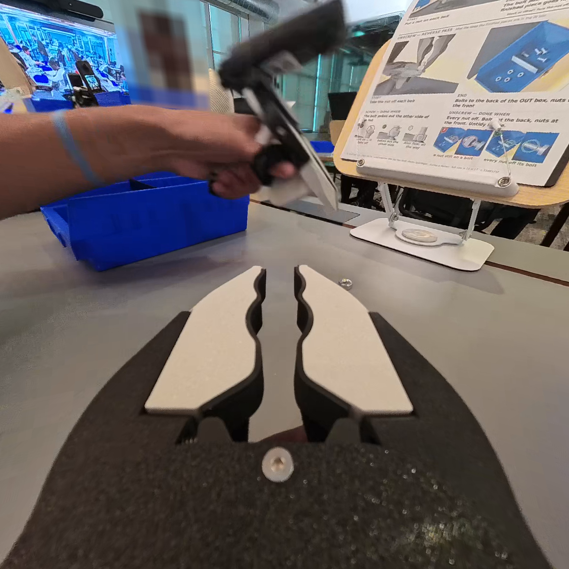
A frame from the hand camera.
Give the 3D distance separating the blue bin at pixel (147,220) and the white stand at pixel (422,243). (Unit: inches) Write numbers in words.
Eighteen inches.
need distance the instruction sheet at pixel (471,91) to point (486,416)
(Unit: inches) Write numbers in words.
Sixteen inches.
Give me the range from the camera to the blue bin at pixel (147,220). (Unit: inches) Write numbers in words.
Fourteen inches.
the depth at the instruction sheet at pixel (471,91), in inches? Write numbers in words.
Fourteen inches.
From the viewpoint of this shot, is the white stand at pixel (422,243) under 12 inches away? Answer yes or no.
No.
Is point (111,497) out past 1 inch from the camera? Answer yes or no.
Yes.
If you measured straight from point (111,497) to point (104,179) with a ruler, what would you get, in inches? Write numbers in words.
Thirteen inches.
